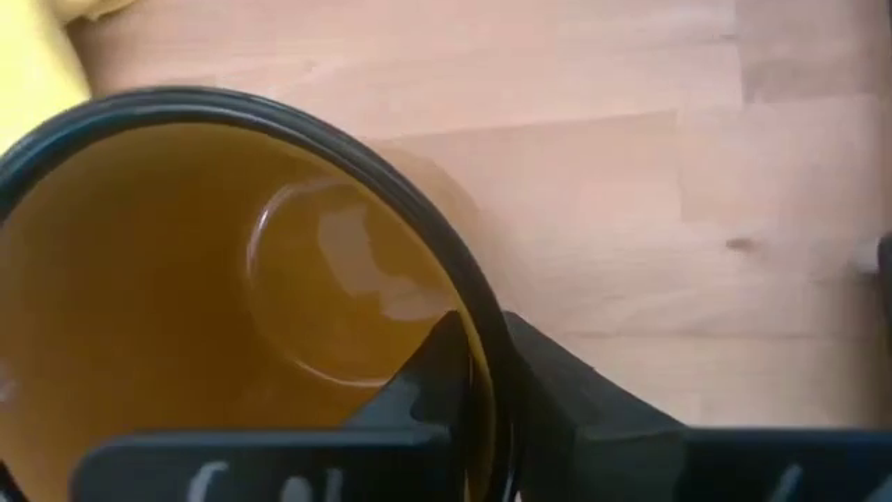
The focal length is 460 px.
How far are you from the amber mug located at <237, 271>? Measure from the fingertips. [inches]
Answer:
About 4 in from the amber mug located at <237, 271>.
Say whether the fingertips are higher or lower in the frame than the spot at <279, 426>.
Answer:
In the frame, the fingertips appear higher than the spot at <279, 426>.
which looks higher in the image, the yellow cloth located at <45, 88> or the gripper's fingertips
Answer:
The yellow cloth located at <45, 88> is higher in the image.
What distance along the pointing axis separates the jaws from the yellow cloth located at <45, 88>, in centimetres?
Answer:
18 cm or so.
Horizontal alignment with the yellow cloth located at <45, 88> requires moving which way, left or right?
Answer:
Easy: left.
